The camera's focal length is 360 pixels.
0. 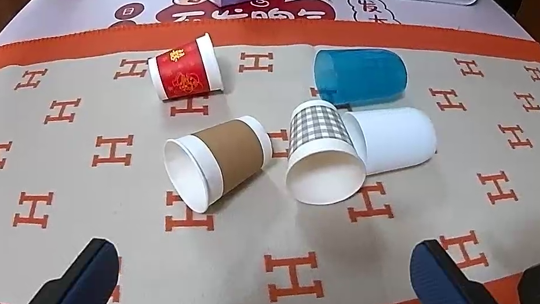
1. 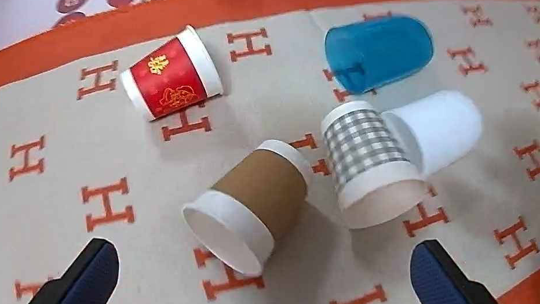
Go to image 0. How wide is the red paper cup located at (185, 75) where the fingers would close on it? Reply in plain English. To fit around the red paper cup located at (185, 75), the fingers should spread 7.8 centimetres.
